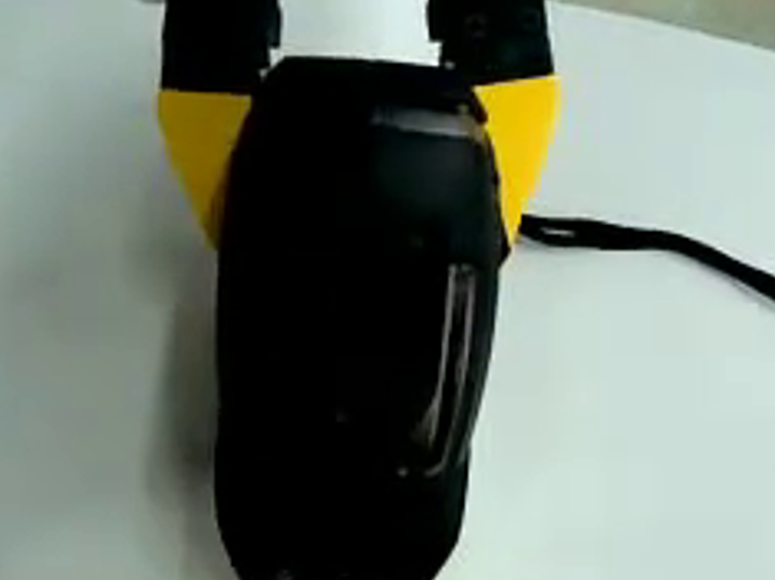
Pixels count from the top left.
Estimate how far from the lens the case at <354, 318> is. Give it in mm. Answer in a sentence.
The case at <354, 318> has a depth from the camera of 100 mm.

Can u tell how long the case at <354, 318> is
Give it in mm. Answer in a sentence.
The physical length of the case at <354, 318> comes to roughly 84 mm.

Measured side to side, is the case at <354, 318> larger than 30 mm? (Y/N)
Y.

